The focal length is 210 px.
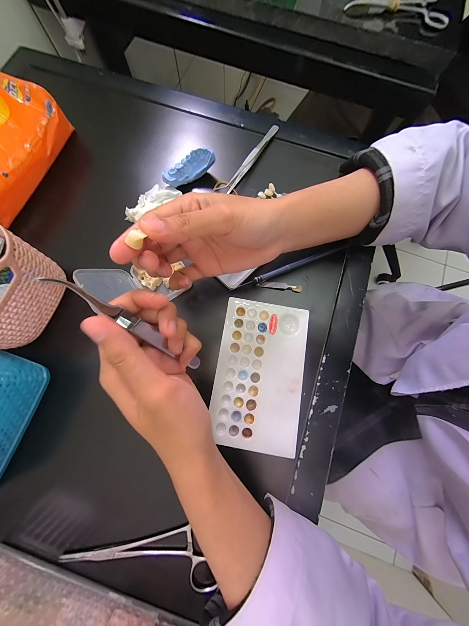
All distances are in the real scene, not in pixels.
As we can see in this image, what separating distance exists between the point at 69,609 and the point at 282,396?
0.786 feet

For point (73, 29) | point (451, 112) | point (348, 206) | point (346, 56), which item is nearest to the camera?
point (348, 206)

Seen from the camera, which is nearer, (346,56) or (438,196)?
(438,196)

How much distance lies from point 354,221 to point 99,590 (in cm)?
41.4

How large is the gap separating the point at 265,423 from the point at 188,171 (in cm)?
31.5

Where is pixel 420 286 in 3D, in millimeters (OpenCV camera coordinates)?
(404, -57, 459)

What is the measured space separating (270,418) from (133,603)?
0.196 m

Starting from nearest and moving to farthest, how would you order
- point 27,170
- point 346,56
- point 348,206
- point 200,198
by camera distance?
point 200,198, point 348,206, point 27,170, point 346,56

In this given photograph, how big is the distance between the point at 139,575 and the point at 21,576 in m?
0.097

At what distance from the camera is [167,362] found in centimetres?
16.9

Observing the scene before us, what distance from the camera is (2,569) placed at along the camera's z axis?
177 mm

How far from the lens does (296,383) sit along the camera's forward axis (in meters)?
0.226

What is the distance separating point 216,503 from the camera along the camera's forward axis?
5.44 inches

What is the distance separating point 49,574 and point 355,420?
0.412 meters

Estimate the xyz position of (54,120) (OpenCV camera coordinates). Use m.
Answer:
(-0.225, -0.241, 0.265)

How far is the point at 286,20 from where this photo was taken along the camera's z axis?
26.8 centimetres

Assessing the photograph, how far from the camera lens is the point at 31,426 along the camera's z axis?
0.271m

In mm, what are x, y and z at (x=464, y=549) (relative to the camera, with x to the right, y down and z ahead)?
(211, 216, 194)

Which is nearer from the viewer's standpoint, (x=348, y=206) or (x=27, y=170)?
(x=348, y=206)

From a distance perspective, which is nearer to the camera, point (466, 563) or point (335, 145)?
point (466, 563)

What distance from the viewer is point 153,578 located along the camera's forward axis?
0.208 metres

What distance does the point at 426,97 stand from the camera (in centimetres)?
27.2

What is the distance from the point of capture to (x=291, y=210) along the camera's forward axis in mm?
181
